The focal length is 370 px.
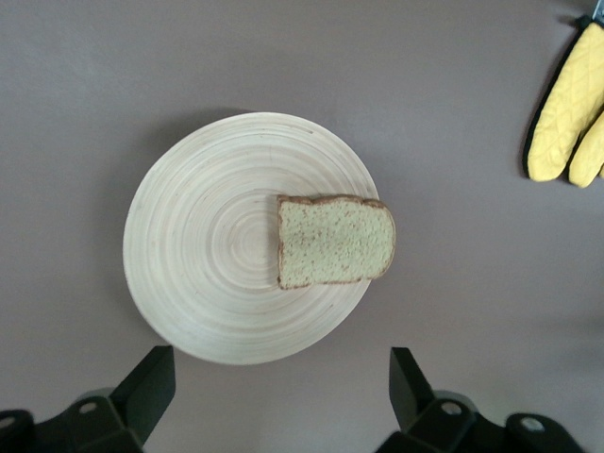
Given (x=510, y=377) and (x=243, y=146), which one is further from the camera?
(x=510, y=377)

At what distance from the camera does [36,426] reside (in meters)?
0.103

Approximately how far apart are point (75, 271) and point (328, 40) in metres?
0.373

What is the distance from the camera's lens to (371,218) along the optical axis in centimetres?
43.8

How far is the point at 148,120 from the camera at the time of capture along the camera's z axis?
36.8 centimetres

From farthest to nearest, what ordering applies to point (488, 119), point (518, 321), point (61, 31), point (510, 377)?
point (510, 377), point (518, 321), point (488, 119), point (61, 31)

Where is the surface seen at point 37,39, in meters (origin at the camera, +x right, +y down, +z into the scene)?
(-0.233, -0.167, 0.317)

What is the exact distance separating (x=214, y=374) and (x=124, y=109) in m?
0.334

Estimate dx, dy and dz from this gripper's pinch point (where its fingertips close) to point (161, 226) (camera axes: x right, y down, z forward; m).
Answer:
(-0.140, -0.066, 0.218)

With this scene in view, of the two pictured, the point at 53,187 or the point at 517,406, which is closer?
the point at 53,187

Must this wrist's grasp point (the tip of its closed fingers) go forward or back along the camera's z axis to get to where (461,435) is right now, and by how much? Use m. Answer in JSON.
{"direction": "back", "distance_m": 0.071}

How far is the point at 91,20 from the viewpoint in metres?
0.326

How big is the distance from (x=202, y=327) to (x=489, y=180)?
0.467m

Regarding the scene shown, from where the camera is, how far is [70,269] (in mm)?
379

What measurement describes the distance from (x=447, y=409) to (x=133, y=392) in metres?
0.096

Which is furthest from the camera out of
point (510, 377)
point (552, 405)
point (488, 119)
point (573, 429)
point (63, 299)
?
point (573, 429)

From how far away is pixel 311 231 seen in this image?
43.7cm

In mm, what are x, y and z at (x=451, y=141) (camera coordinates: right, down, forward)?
(207, -126, 515)

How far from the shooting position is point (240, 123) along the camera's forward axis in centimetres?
36.5

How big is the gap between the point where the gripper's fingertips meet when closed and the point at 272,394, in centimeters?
39.4

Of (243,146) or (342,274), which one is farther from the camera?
(342,274)

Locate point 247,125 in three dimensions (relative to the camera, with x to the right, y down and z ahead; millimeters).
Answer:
(-58, -107, 371)

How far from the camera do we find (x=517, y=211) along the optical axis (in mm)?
604

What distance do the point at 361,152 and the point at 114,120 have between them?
28.3cm

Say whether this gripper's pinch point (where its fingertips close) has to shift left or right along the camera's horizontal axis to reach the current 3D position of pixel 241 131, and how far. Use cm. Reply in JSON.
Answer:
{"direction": "left", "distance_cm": 5.5}

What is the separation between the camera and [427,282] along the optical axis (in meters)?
0.569

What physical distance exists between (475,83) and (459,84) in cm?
2.8
